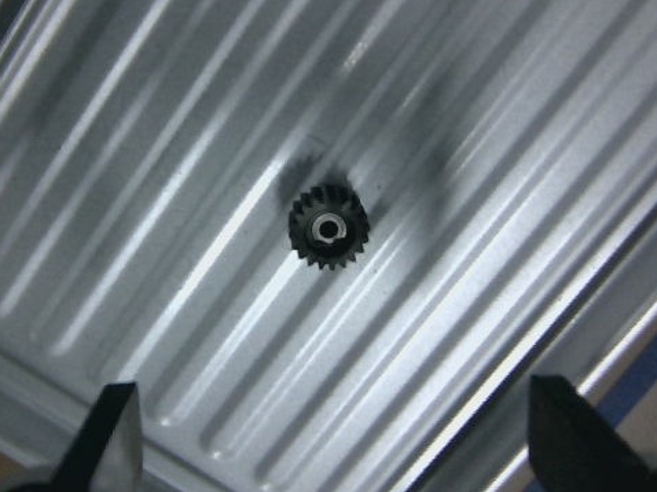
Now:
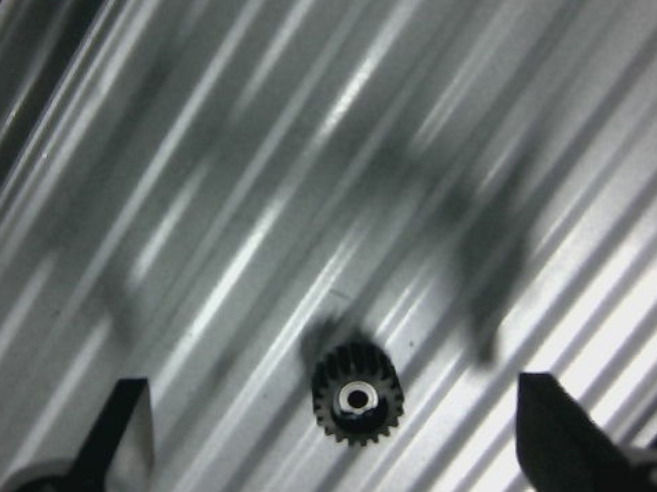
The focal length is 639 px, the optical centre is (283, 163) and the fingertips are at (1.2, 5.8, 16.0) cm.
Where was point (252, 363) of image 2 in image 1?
[234, 201]
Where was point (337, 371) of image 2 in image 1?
[313, 202]
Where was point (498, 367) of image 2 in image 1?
[448, 217]
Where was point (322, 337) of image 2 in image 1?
[299, 177]
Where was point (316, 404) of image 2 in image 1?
[292, 232]
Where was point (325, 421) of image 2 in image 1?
[299, 247]
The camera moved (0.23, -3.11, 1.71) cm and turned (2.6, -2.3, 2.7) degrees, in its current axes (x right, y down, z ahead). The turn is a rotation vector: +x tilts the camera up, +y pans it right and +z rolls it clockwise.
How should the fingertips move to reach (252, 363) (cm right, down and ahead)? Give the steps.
In image 1: (234, 201)
Lens distortion: small
Without the rotation = (234, 201) rotated by (-2.6, 2.3, -2.7) degrees = (262, 232)
Disparity in y = 232 - 363 = -131 px
Pixels from centre = 232 - 163 = 69 px
Depth = (focal length · move down - pixels from centre · move ahead) / disparity = (639 · (-3.11) - 69 · 1.71) / (-131) = (-1987.29 - 117.99) / (-131) = -2105.28 / (-131) = 16.1 cm
Right of the camera = (x - centre x) · depth / focal length = (252 - 283) · 16.1 / 639 = -0.8 cm
Down from the camera = (y - centre y) · depth / focal length = (363 - 163) · 16.1 / 639 = 5.0 cm
Offset = (right, down, depth) - fingertips = (-0.8, 5.0, 16.1) - (1.2, 5.8, 16.0) = (-2.0, -0.8, 0.1) cm
If I closed now, would that point be between the fingertips? yes
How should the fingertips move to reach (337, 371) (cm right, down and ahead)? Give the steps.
In image 1: (313, 202)
Lens distortion: small
Without the rotation = (313, 202) rotated by (-2.6, 2.3, -2.7) degrees = (341, 229)
Disparity in y = 229 - 371 = -142 px
Pixels from centre = 229 - 163 = 66 px
Depth = (focal length · move down - pixels from centre · move ahead) / disparity = (639 · (-3.11) - 66 · 1.71) / (-142) = (-1987.29 - 112.86) / (-142) = -2100.15 / (-142) = 14.8 cm
Right of the camera = (x - centre x) · depth / focal length = (337 - 283) · 14.8 / 639 = 1.3 cm
Down from the camera = (y - centre y) · depth / focal length = (371 - 163) · 14.8 / 639 = 4.8 cm
Offset = (right, down, depth) - fingertips = (1.3, 4.8, 14.8) - (1.2, 5.8, 16.0) = (0.1, -1.0, -1.2) cm
If I closed now, would that point be between the fingertips? maybe
